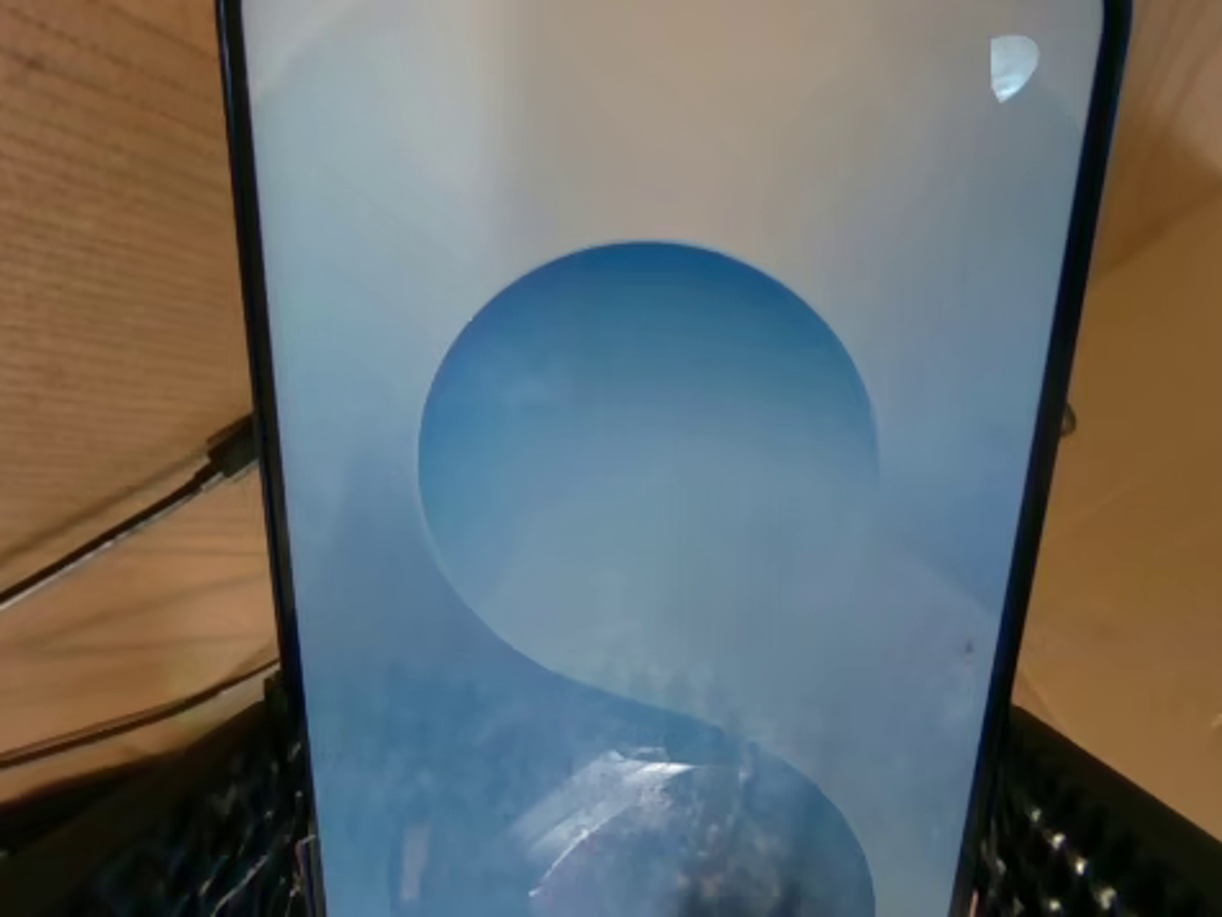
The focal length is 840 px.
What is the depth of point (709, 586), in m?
0.078
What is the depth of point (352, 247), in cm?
6.8
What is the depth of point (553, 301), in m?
0.070
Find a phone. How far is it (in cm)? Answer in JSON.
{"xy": [668, 232], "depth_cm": 6.9}
